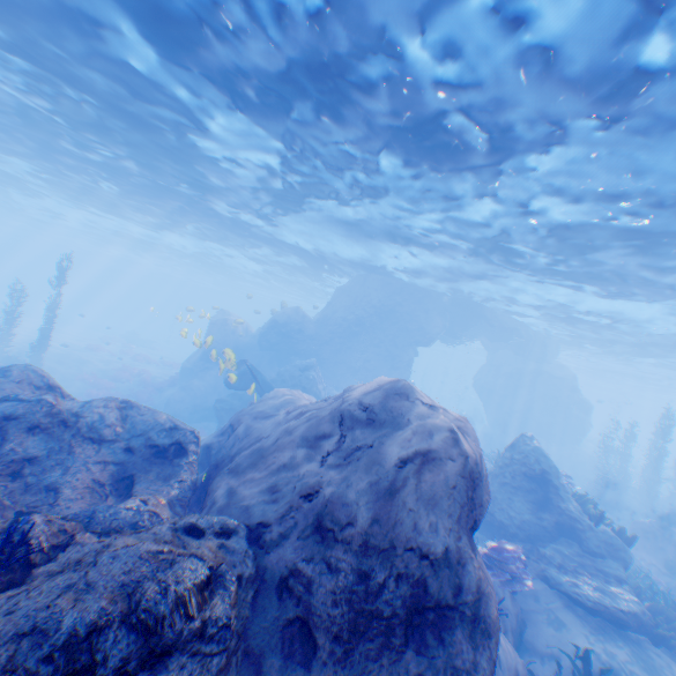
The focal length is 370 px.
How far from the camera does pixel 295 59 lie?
30.6 feet

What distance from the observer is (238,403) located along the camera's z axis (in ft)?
69.8

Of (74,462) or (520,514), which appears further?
(520,514)

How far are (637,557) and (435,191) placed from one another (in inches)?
716

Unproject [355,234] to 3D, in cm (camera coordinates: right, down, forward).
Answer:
(102, -594, 2119)

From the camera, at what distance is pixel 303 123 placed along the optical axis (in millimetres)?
11919

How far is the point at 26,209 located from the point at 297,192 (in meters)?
45.3

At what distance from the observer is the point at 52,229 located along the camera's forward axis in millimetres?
56835

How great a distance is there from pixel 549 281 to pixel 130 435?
20.9 m

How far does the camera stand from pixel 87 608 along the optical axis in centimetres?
273

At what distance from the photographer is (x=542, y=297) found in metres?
23.5

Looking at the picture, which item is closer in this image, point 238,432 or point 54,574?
point 54,574

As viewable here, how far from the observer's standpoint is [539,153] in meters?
10.2

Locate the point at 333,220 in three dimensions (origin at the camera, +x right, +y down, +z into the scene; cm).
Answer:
(-22, -633, 1994)

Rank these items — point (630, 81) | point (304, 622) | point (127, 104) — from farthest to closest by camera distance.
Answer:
point (127, 104) > point (630, 81) > point (304, 622)

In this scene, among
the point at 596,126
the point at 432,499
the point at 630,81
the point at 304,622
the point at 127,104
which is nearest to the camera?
the point at 304,622

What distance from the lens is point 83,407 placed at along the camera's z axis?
7405 mm

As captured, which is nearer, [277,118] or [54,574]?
[54,574]

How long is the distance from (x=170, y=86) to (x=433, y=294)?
22888 millimetres

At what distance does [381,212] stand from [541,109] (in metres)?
8.88

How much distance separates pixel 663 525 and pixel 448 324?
61.3 feet

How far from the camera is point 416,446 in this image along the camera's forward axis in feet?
15.8

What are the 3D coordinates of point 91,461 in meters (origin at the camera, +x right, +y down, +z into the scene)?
(-4.38, 2.21, 6.68)
